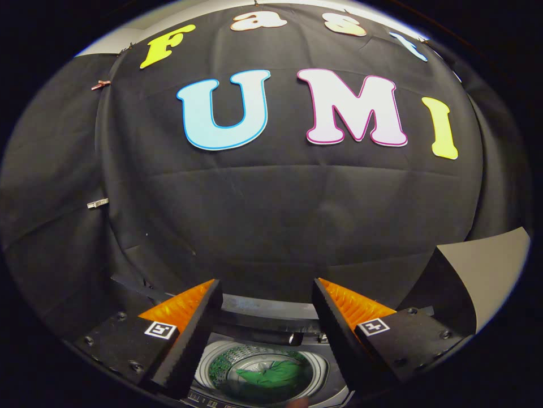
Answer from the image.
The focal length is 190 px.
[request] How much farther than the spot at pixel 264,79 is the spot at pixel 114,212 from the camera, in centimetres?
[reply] 14.4 cm
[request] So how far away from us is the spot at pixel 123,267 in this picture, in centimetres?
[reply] 66.0 cm
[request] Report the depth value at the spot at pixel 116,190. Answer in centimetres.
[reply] 60.2 cm
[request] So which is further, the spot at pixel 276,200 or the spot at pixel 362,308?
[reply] the spot at pixel 276,200
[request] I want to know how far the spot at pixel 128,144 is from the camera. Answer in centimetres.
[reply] 55.7 cm
